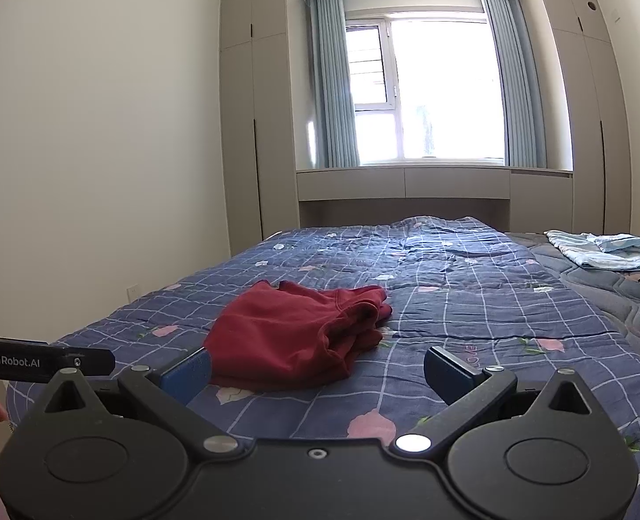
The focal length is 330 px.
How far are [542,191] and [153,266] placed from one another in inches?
92.51

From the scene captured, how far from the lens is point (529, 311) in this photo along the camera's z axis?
18.76 inches

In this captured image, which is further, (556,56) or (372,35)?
(372,35)

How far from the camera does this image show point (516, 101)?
6.405 feet

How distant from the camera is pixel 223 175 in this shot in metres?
2.21

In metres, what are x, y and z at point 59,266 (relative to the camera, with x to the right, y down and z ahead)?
(-1.059, 0.017, 1.020)

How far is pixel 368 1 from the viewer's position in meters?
2.15

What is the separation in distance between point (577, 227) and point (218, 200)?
2.45 m

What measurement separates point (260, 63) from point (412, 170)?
128.8cm

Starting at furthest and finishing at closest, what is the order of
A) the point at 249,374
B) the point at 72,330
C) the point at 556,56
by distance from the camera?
the point at 556,56
the point at 72,330
the point at 249,374

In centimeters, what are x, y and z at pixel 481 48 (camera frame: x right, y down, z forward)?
(129.0, -170.9, 199.3)

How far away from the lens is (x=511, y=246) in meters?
0.91

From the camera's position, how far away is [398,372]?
355 millimetres

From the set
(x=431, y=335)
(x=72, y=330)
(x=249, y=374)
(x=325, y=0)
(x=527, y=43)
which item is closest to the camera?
(x=249, y=374)

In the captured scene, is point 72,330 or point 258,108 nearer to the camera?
point 72,330

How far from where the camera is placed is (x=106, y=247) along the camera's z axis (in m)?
1.28

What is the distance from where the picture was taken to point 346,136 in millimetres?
2370

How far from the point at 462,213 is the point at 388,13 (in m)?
1.82

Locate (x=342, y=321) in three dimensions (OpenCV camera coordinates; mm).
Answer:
(28, 74, 389)

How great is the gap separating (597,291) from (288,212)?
1.87 metres

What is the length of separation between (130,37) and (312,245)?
1.47 metres

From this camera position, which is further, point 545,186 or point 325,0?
point 325,0

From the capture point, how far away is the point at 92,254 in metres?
1.20
